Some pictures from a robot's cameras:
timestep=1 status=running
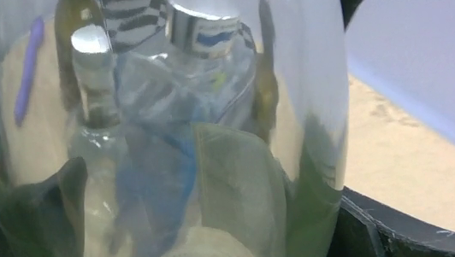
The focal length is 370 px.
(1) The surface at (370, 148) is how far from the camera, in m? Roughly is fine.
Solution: 0.57 meters
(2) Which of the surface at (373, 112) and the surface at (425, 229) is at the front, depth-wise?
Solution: The surface at (425, 229)
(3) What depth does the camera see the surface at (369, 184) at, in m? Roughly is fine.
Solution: 0.52 meters
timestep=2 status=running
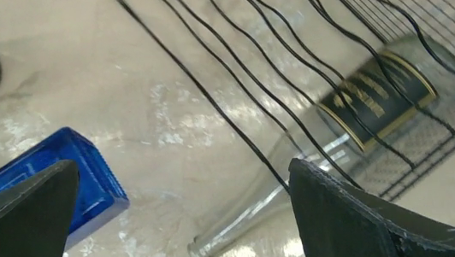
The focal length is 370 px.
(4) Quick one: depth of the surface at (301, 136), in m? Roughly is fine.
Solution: 0.36 meters
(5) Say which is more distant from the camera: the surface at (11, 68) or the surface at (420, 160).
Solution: The surface at (11, 68)
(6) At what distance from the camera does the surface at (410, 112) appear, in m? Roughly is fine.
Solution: 0.33 meters
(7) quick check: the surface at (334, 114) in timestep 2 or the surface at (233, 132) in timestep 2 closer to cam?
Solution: The surface at (334, 114) in timestep 2
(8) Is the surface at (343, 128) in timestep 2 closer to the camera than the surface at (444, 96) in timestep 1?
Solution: Yes
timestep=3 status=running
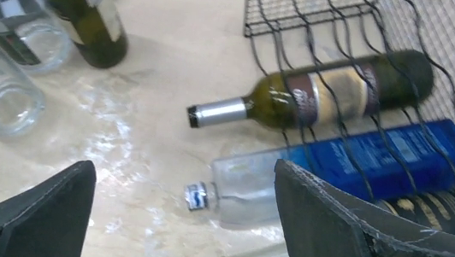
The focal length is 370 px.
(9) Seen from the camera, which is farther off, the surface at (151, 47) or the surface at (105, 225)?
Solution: The surface at (151, 47)
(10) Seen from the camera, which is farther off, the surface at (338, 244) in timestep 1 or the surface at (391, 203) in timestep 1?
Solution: The surface at (391, 203) in timestep 1
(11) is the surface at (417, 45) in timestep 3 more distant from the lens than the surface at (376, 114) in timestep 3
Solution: Yes
